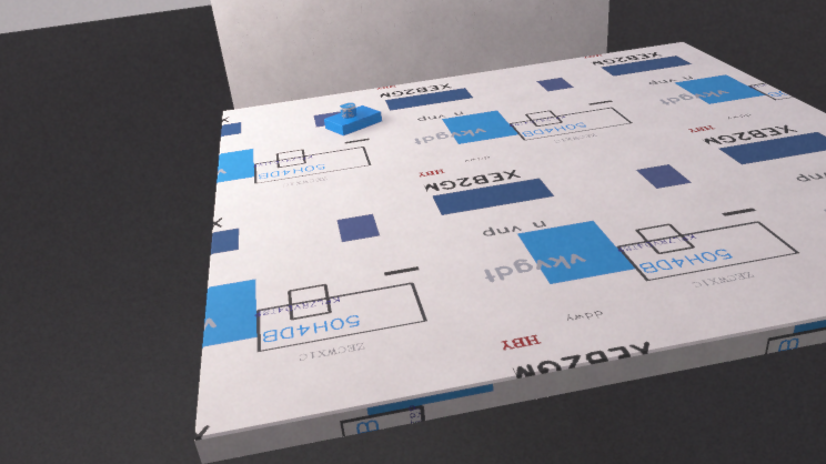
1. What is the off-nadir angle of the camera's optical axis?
About 61 deg
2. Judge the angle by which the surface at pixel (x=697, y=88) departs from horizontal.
About 0 deg
